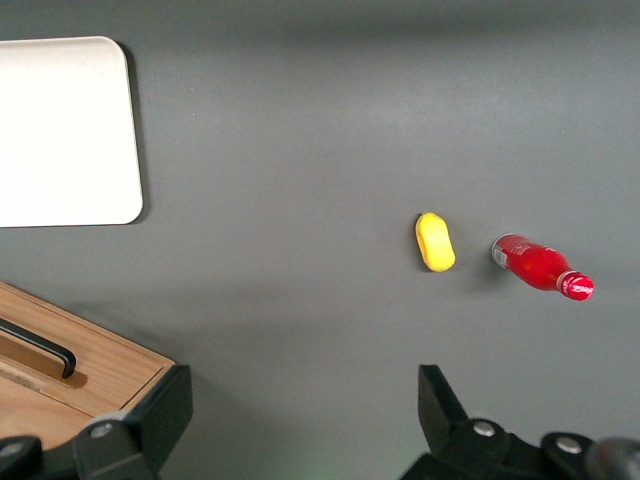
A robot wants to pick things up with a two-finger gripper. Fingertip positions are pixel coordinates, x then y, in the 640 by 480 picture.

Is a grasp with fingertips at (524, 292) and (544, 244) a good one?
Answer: No

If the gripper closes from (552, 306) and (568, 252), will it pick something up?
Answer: Yes

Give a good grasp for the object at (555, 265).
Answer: [[549, 302], [572, 255]]

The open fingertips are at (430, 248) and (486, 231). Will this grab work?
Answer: No

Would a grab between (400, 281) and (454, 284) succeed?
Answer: No

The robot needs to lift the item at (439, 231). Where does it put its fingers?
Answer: [[411, 247], [452, 235]]

